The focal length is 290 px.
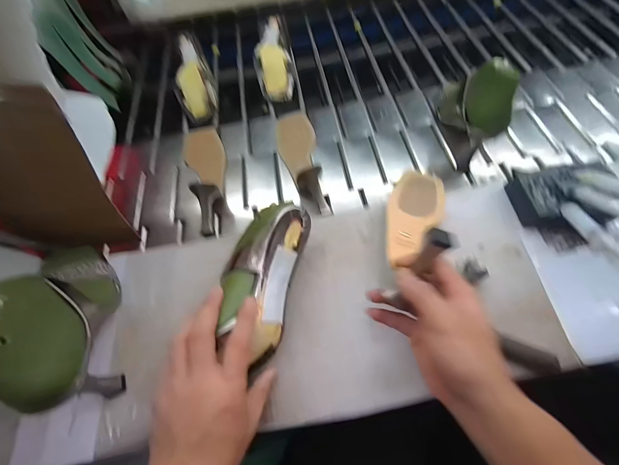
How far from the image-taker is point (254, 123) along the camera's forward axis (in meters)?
0.62

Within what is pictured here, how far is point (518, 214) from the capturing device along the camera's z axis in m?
0.41

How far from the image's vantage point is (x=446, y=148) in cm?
54.6

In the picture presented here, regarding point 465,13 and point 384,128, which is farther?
point 465,13

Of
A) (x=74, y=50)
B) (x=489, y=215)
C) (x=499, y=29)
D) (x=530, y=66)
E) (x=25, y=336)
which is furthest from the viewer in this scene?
(x=499, y=29)

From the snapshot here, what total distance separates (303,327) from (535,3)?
1.04 m

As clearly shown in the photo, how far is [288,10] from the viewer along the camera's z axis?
2.730 ft

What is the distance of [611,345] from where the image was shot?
1.161 feet

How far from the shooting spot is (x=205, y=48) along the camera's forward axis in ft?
2.48

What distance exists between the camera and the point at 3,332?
9.04 inches

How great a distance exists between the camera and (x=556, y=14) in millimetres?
740

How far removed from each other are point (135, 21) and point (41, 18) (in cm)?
35.9

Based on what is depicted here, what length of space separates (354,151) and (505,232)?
0.29 m

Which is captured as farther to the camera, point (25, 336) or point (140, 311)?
point (140, 311)

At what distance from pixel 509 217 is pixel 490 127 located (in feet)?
0.44

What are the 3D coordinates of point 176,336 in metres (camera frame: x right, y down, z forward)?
(-0.128, 0.100, 0.277)

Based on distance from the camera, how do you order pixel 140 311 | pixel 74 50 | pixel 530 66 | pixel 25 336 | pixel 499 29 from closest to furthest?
pixel 25 336 → pixel 140 311 → pixel 74 50 → pixel 530 66 → pixel 499 29

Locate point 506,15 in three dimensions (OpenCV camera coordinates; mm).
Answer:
(512, -565, 750)

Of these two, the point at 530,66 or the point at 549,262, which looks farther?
the point at 530,66

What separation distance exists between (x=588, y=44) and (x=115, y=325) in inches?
42.43

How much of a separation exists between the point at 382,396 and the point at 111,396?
1.011 ft

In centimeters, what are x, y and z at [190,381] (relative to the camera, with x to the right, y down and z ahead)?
(-10.5, 13.1, 25.3)

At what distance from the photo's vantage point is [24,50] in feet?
0.98
